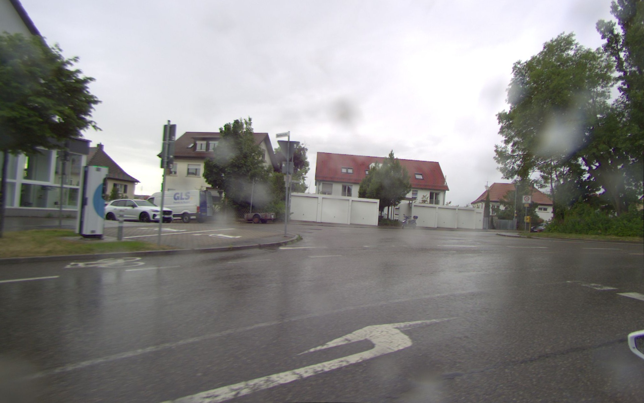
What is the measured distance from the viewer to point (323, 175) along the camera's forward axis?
4990 centimetres

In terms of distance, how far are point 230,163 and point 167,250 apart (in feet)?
59.1

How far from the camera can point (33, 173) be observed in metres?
14.5

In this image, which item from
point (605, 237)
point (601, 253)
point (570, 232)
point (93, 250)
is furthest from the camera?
point (570, 232)

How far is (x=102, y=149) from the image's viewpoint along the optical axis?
4784 centimetres

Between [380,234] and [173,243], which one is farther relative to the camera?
[380,234]

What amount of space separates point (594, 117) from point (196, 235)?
24.8 metres

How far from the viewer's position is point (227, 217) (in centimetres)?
2885

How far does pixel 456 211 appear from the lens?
136ft

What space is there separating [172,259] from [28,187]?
12.2 metres

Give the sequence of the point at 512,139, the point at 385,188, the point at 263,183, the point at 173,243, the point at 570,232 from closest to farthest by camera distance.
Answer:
the point at 173,243, the point at 570,232, the point at 512,139, the point at 263,183, the point at 385,188

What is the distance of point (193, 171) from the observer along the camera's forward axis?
4033cm

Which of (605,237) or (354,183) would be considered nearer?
(605,237)

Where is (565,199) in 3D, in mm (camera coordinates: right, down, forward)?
(21594, -366, 29595)

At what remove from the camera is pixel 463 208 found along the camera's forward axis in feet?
136

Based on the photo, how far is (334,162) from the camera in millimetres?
52643

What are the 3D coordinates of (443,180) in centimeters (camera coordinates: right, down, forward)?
(1835, -341, 5097)

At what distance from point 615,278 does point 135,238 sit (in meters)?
11.1

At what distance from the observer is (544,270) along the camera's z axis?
7.30 metres

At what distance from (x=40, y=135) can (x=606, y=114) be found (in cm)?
2584

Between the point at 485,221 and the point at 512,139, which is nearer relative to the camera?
the point at 512,139

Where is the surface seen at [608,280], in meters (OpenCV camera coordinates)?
(5.62, 1.45, 6.54)

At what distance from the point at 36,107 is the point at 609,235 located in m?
24.6
